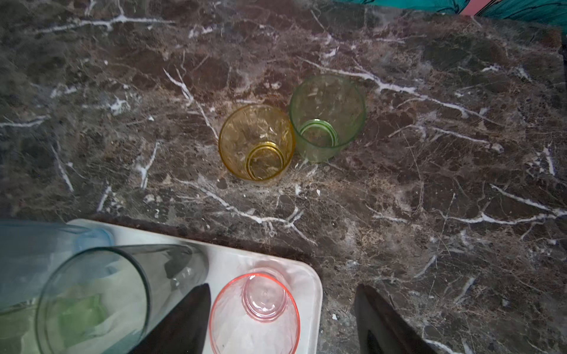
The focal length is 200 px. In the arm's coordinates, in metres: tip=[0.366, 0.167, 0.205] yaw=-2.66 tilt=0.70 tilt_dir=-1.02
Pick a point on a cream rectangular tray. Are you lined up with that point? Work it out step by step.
Cream rectangular tray: pixel (231, 262)
Spot straight below the gripper: (286, 255)
Gap right in the image ≈ -0.077 m
Gap up in the image ≈ -0.008 m
Image right, in the arm's axes = (cos(yaw), sin(yaw)) = (cos(-2.66), sin(-2.66)) = (-0.886, -0.463)
Image up, in the arm's axes = (-sin(yaw), cos(yaw)) = (0.463, -0.886)
Move = gap right × image right + gap up × image up = -0.077 × (-0.886, -0.463) + (-0.008) × (0.463, -0.886) = (0.065, 0.043) m
Target = tip + move = (0.366, 0.167) + (0.065, 0.043) = (0.431, 0.210) m
Distance to move = √(0.065² + 0.043²) = 0.078 m
Lined up (within 0.02 m)? 0.078 ≥ 0.02, so no
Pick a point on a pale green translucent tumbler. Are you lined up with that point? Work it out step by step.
Pale green translucent tumbler: pixel (337, 126)
Spot straight below the gripper: (286, 255)
Gap right in the image ≈ 0.079 m
Gap up in the image ≈ 0.174 m
Image right, in the arm's axes = (cos(yaw), sin(yaw)) = (cos(-2.66), sin(-2.66)) = (-0.886, -0.463)
Image up, in the arm's axes = (-sin(yaw), cos(yaw)) = (0.463, -0.886)
Move = gap right × image right + gap up × image up = 0.079 × (-0.886, -0.463) + 0.174 × (0.463, -0.886) = (0.011, -0.191) m
Target = tip + move = (0.366, 0.167) + (0.011, -0.191) = (0.377, -0.024) m
Distance to move = √(0.011² + (-0.191)²) = 0.191 m
Lined up (within 0.02 m)? 0.191 ≥ 0.02, so no
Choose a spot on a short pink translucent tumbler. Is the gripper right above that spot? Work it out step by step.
Short pink translucent tumbler: pixel (255, 314)
Spot straight below the gripper: (286, 255)
Gap right in the image ≈ -0.042 m
Gap up in the image ≈ -0.069 m
Image right, in the arm's axes = (cos(yaw), sin(yaw)) = (cos(-2.66), sin(-2.66)) = (-0.886, -0.463)
Image up, in the arm's axes = (-sin(yaw), cos(yaw)) = (0.463, -0.886)
Move = gap right × image right + gap up × image up = -0.042 × (-0.886, -0.463) + (-0.069) × (0.463, -0.886) = (0.005, 0.081) m
Target = tip + move = (0.366, 0.167) + (0.005, 0.081) = (0.371, 0.248) m
Distance to move = √(0.005² + 0.081²) = 0.081 m
Lined up (within 0.02 m)? 0.081 ≥ 0.02, so no
